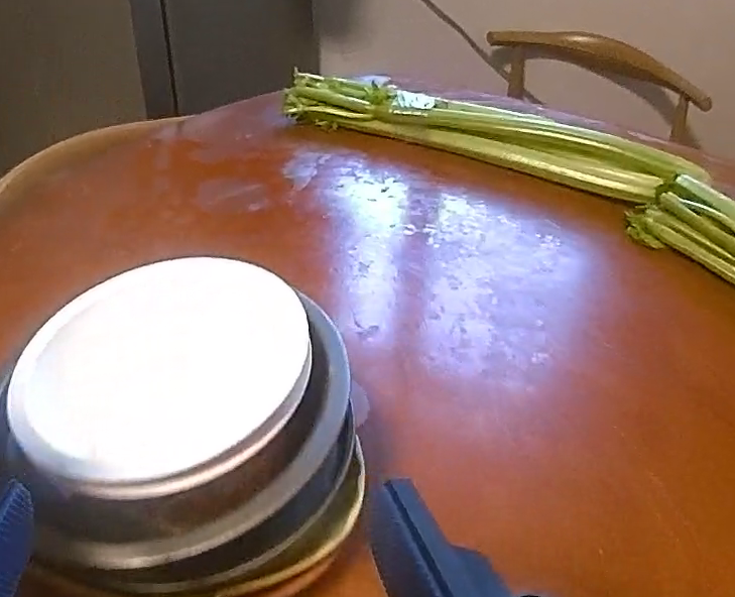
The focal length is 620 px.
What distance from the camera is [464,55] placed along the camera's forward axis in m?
1.327

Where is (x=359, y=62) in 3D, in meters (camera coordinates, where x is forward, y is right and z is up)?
(1.409, 0.002, 0.558)

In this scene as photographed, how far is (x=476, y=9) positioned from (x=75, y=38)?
0.845 m

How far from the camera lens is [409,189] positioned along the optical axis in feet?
1.653

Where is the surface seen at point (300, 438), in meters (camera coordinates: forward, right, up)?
(0.188, -0.020, -0.043)

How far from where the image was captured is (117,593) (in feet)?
0.565

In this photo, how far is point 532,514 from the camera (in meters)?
0.265

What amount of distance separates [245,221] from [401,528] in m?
0.369

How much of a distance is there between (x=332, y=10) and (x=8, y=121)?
2.527ft

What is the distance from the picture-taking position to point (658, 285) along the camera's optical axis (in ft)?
1.382

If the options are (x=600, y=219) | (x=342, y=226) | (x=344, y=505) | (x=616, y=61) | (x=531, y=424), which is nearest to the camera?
(x=344, y=505)

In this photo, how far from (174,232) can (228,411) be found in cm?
28.3

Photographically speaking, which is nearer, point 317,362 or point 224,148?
point 317,362

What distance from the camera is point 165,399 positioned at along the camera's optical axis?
184 mm

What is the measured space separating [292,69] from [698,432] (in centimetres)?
120.8

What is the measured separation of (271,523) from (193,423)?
4.0cm

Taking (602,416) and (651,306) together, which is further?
(651,306)

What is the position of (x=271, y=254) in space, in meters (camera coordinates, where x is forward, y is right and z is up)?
(0.414, -0.064, 0.029)

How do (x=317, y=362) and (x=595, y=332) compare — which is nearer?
(x=317, y=362)

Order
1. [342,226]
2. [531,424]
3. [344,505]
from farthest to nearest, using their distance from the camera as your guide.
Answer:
[342,226] → [531,424] → [344,505]

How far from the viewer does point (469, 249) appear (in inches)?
17.16

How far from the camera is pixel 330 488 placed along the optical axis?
0.660 feet

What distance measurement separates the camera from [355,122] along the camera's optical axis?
1.918 ft
